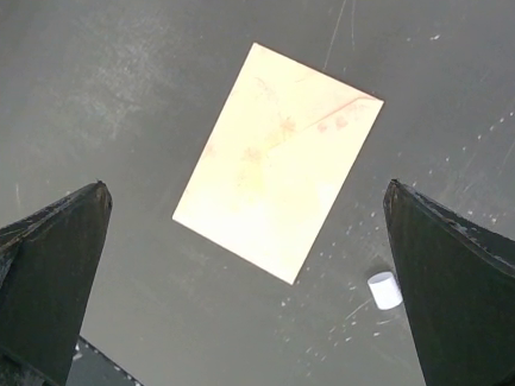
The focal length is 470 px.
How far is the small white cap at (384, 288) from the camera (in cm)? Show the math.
Real size ≈ 2.6 cm
Edges: (378, 273), (392, 307)
Size in pixels = sqrt((392 - 378)^2 + (307 - 273)^2) = 37 px
Depth = focal length * real size / size in pixels = 470 * 2.6 / 37 = 33.0 cm
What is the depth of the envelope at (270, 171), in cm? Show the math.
Real size ≈ 16.2 cm
Edges: (233, 252), (318, 72)
Size in pixels = sqrt((318 - 233)^2 + (252 - 72)^2) = 199 px
Depth = focal length * real size / size in pixels = 470 * 16.2 / 199 = 38.3 cm
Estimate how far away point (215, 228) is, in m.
0.384
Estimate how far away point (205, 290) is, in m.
0.388
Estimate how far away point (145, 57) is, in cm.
39.3
